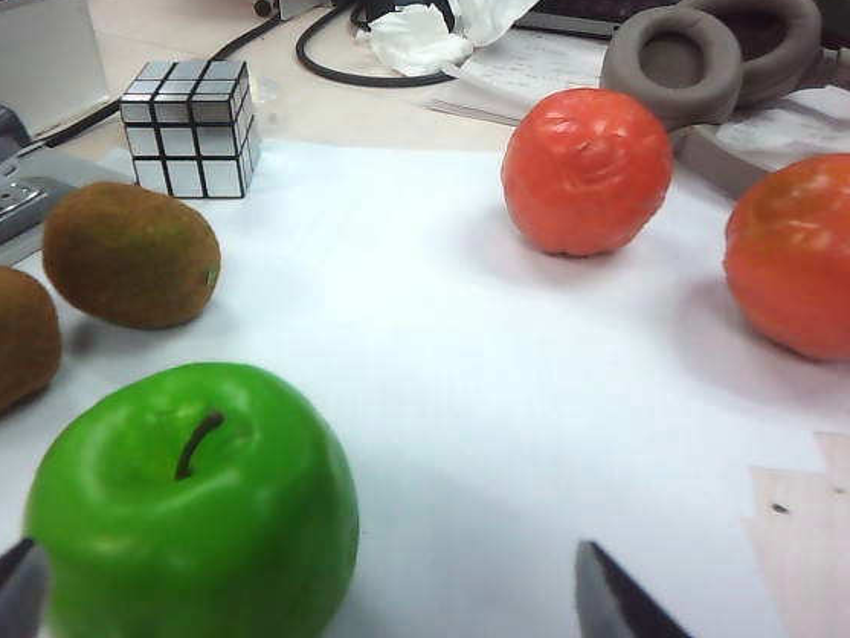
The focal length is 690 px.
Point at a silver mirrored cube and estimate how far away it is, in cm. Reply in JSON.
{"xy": [186, 110], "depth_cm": 35.6}
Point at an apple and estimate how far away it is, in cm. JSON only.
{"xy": [194, 507], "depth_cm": 15.0}
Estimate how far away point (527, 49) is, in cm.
56.0
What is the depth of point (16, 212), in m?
0.35
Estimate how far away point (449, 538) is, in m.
0.22
